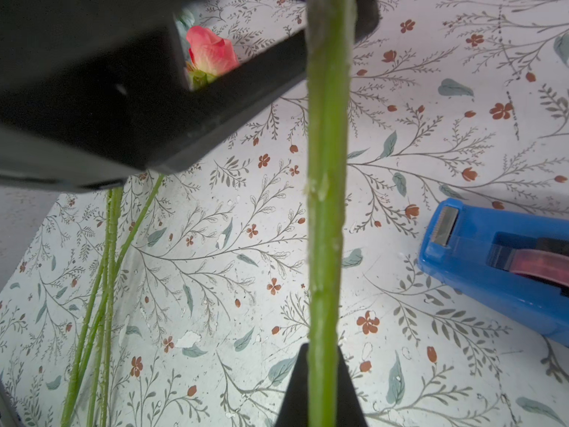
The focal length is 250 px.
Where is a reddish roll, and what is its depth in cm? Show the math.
Pixel: (554, 267)
Edge pixels: (556, 283), (565, 256)
Span in the image = √((565 − 556)² + (283 − 256)²) = 28 px
Actual span ≈ 1.3 cm
Distance from the camera = focal length × actual span ÷ span in the image = 250 × 1.3 ÷ 28 = 11.6 cm
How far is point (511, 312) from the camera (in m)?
0.157
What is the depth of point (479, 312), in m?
0.177
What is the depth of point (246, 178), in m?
0.294
